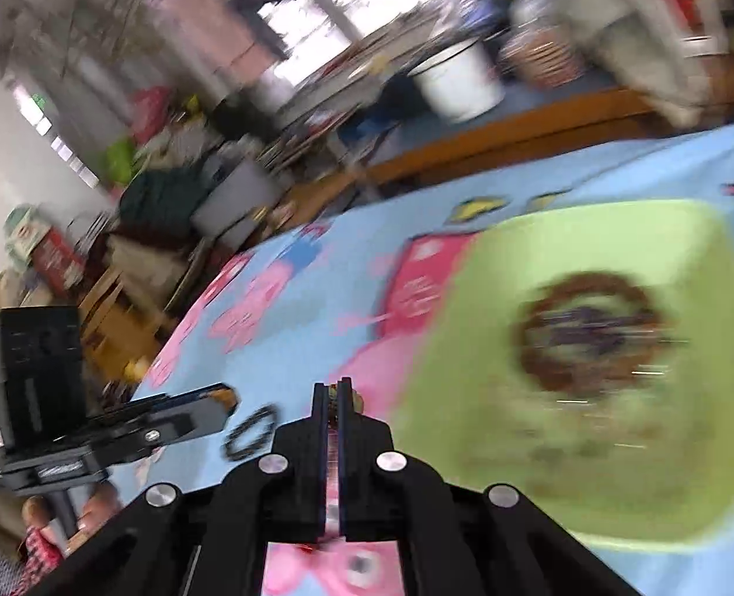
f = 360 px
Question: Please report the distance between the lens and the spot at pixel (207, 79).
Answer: 189.7 centimetres

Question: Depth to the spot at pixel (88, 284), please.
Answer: 160.5 centimetres

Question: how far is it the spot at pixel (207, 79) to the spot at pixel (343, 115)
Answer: 110.7 centimetres

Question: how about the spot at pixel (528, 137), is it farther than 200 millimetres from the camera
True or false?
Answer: true

